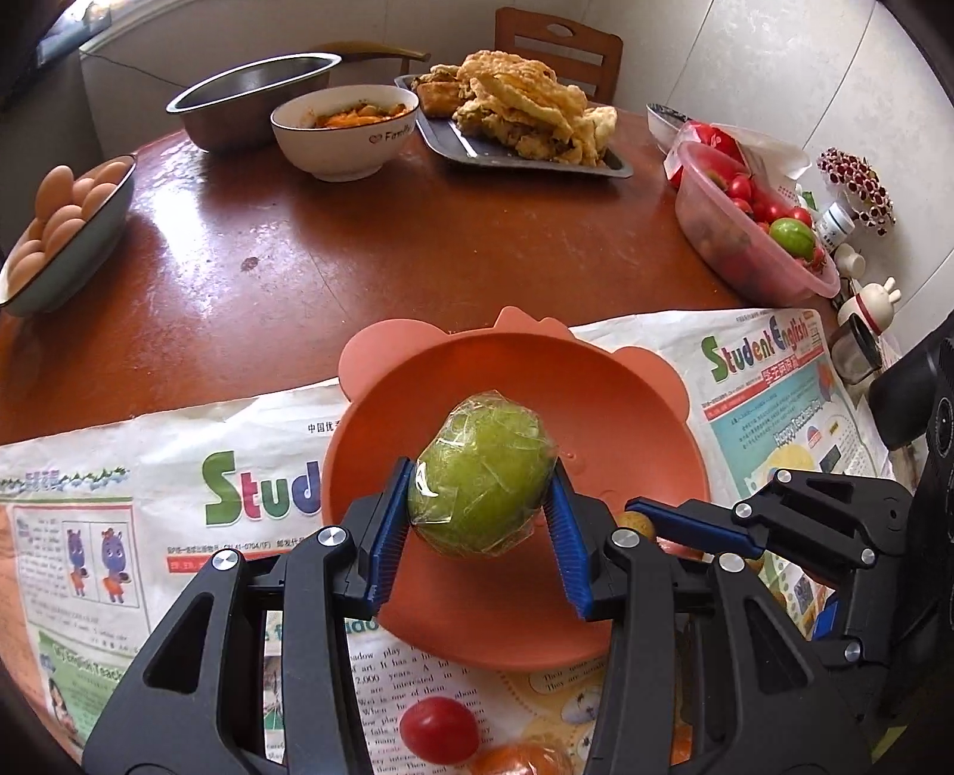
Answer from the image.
Does the width of the plastic-wrapped green fruit at [480, 474] fall short of 90 mm? Reply YES or NO.
YES.
To place the orange bear-eared bowl at [597, 382] at the white food bowl at [346, 135], which direction across the image would it travel, left or right?
left
Please state whether the orange bear-eared bowl at [597, 382] is down or up from the white food bowl at [346, 135] in the image frame.
down
Tell me whether the plastic-wrapped green fruit at [480, 474] needs to go down or up in the image to reach the white food bowl at [346, 135].
up
Using the white food bowl at [346, 135] as the baseline, is the plastic-wrapped green fruit at [480, 474] farther from the camera or closer to it?
closer
In comparison to the plastic-wrapped green fruit at [480, 474], how is the orange bear-eared bowl at [597, 382] placed relative to the camera: closer or farther?
farther
